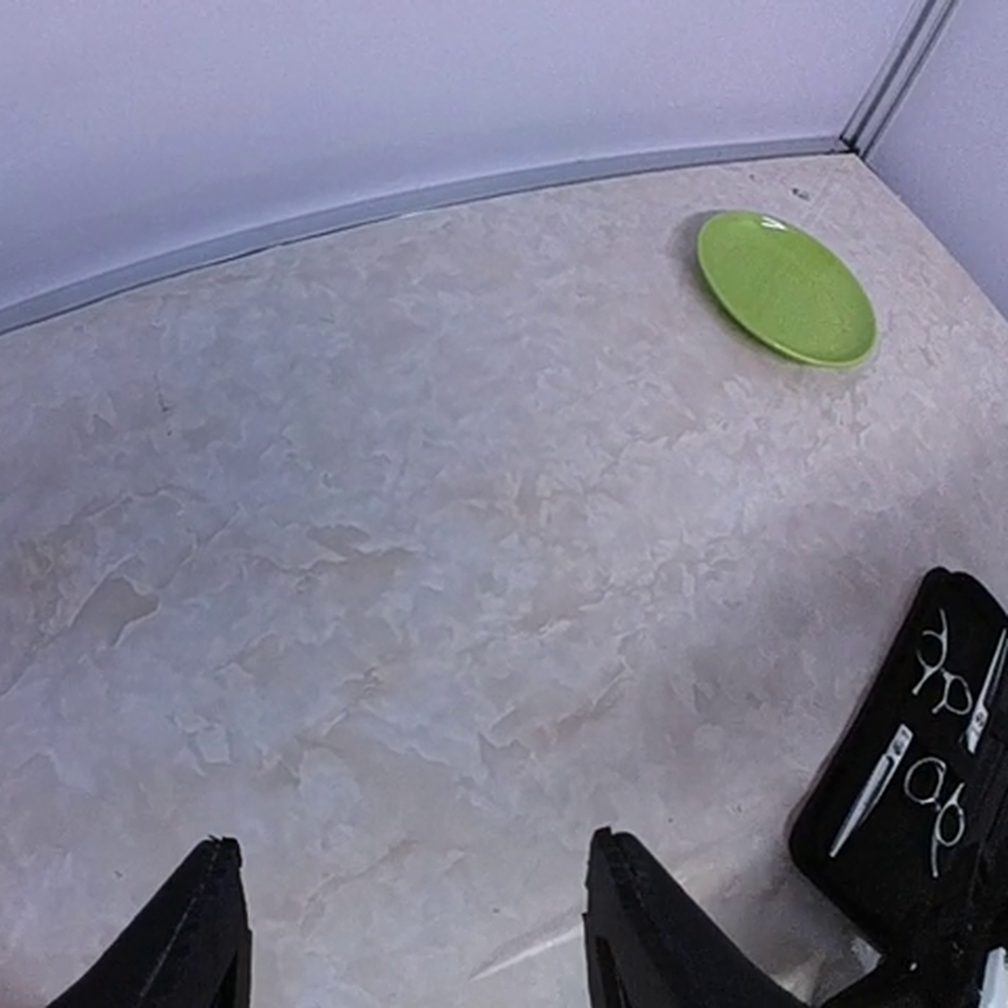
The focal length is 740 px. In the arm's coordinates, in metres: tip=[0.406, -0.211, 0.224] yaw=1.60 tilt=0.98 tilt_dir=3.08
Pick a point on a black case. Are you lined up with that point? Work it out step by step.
Black case: at (935, 901)
Spot straight below the gripper: (355, 886)
Error right in the image ≈ 0.297 m
Error up in the image ≈ -0.050 m
Image right, in the arm's axes = (cos(yaw), sin(yaw)) = (cos(1.60), sin(1.60)) = (-0.029, 1.000)
Image up, in the arm's axes = (-sin(yaw), cos(yaw)) = (-1.000, -0.029)
Move = error right · image right + error up · image up = 0.297 · (-0.029, 1.000) + (-0.050) · (-1.000, -0.029) = (0.041, 0.298) m
Target = tip + move = (0.406, -0.211) + (0.041, 0.298) = (0.447, 0.087) m
Length of the move = √(0.041² + 0.298²) = 0.301 m
Lined up (within 0.02 m)? 0.301 ≥ 0.02, so no
